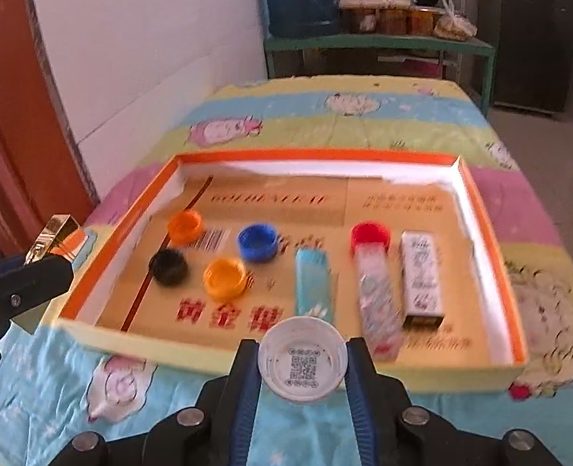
The distance between the lens and point (269, 12) is 109.1 centimetres.
The camera depth at the white bottle cap at (304, 361) is 11.4 centimetres.
Point (209, 65) has a depth from the camera of 69.6 centimetres.
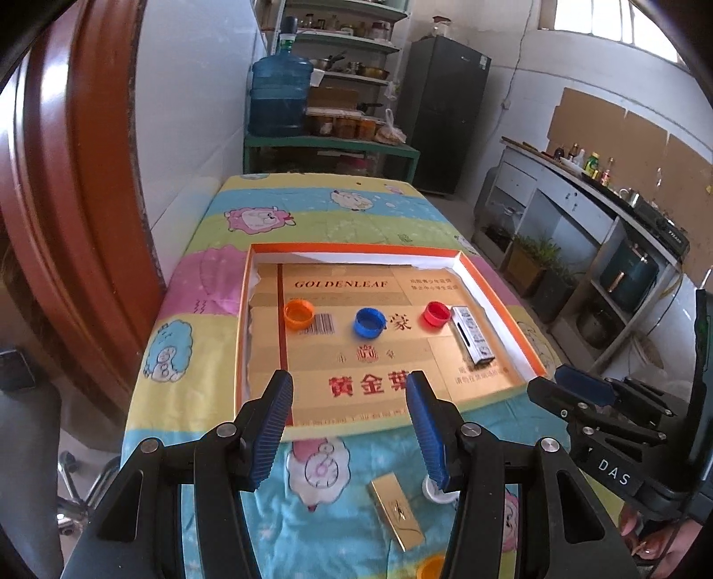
The distance between the lens and the tray at (499, 307) is 31.3 centimetres.
The camera depth at point (313, 307) is 27.2 centimetres.
The bench at (312, 209) has a depth from the camera of 48.1 centimetres.
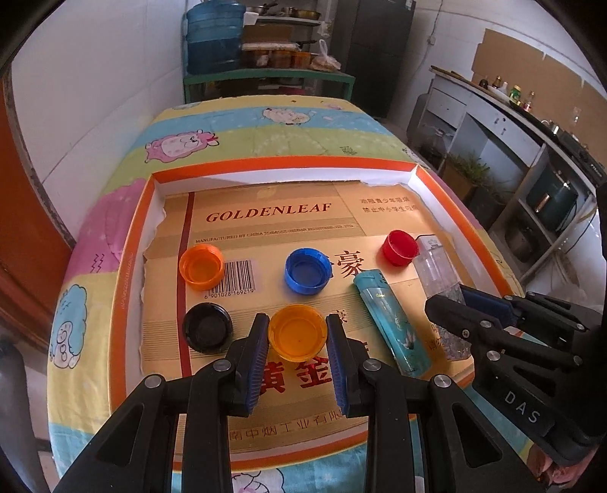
The distance between the lens and the black cap at (206, 328) is 12.2 centimetres.
The camera depth at the cardboard-lined tray at (128, 265) is 12.8 centimetres.
The red cap at (400, 247) has a depth from the camera of 18.6 centimetres.
